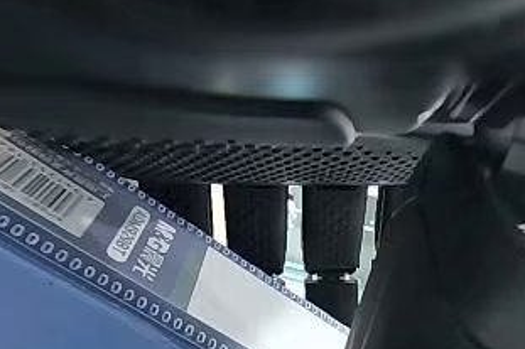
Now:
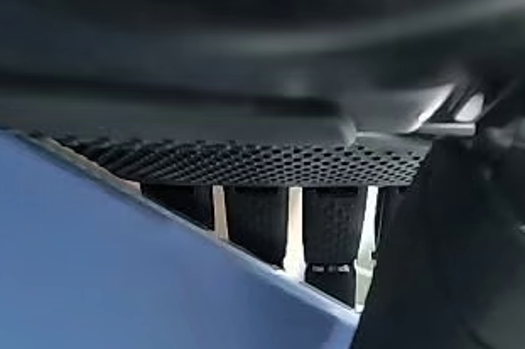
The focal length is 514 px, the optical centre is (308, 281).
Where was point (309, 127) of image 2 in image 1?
on the gripper
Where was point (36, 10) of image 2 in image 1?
on the gripper
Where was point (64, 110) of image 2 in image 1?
on the gripper
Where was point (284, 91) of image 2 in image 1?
on the gripper
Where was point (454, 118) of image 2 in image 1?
on the gripper
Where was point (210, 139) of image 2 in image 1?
on the gripper
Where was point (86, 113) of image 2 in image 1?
on the gripper
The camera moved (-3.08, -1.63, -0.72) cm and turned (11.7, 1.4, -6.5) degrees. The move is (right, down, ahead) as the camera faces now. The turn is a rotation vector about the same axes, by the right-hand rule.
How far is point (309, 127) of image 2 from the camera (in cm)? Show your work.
Same point in image 1: it moves with the camera, so can't triangulate
Estimated depth ≈ 6.0 cm
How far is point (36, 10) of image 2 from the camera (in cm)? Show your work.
Same point in image 1: it moves with the camera, so can't triangulate
Estimated depth ≈ 4.9 cm
